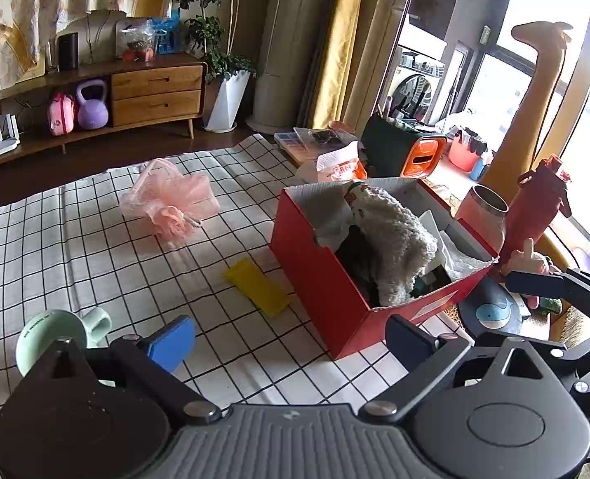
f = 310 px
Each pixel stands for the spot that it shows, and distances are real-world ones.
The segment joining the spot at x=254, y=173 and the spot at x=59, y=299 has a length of 432 mm.
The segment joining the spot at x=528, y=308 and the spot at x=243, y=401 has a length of 570 mm.
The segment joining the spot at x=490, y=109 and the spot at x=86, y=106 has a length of 3243 mm.
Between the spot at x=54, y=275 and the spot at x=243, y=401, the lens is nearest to the spot at x=243, y=401.
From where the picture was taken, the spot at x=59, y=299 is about 317 mm away.
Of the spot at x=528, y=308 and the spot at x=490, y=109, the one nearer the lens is the spot at x=528, y=308.
